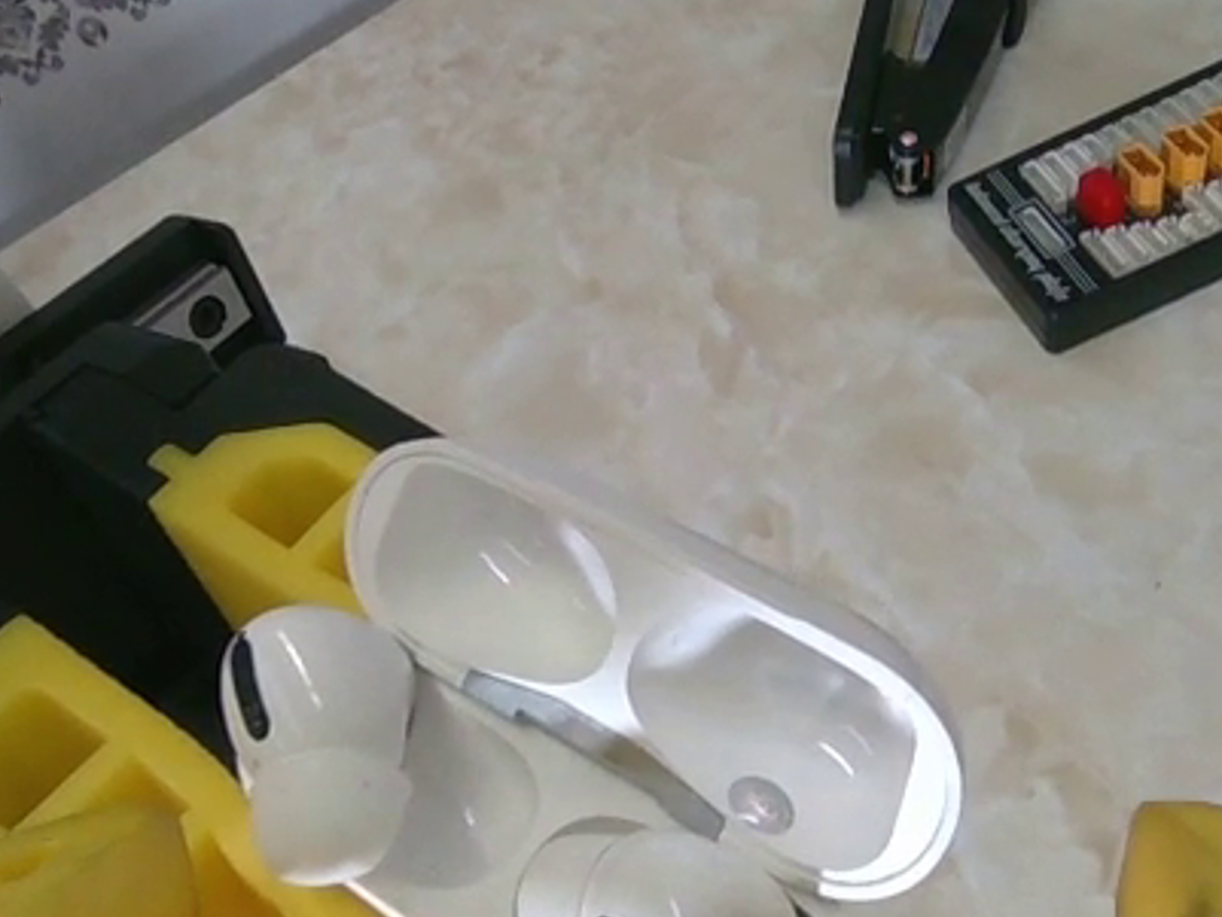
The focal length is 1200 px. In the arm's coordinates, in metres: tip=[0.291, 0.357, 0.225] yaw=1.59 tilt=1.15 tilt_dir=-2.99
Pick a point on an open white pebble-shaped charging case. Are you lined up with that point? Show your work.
Open white pebble-shaped charging case: at (678, 690)
Spot straight below the gripper: (657, 864)
Gap right in the picture ≈ 0.002 m
Gap up in the picture ≈ 0.014 m
Picture right, in the arm's axes = (cos(yaw), sin(yaw)) = (cos(1.59), sin(1.59)) = (-0.019, 1.000)
Picture up, in the arm's axes = (-sin(yaw), cos(yaw)) = (-1.000, -0.019)
Move = gap right × picture right + gap up × picture up = 0.002 × (-0.019, 1.000) + 0.014 × (-1.000, -0.019) = (-0.014, 0.002) m
New position = tip + move = (0.291, 0.357) + (-0.014, 0.002) = (0.277, 0.359) m
Distance to move = √((-0.014)² + 0.002²) = 0.014 m
Lined up (within 0.02 m)? 0.014 < 0.02, so yes
